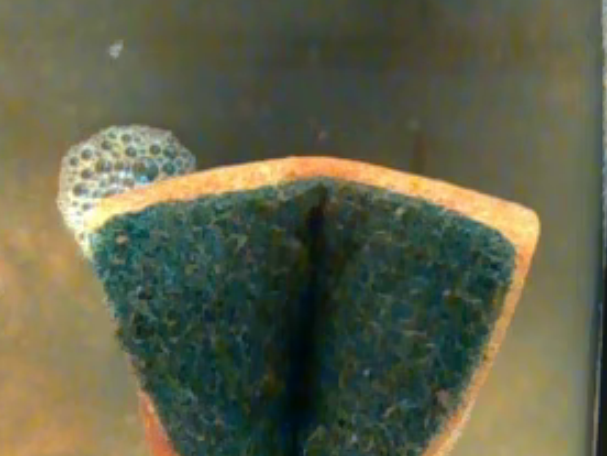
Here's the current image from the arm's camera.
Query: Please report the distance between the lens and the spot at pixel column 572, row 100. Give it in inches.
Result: 7.0 in
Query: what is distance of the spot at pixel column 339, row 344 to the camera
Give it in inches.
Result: 3.4 in
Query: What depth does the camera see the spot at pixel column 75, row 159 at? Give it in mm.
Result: 175 mm
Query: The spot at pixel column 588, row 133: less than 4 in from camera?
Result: Nope
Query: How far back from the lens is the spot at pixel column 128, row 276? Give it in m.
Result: 0.085 m
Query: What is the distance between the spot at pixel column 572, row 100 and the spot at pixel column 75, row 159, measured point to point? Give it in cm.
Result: 12.2 cm
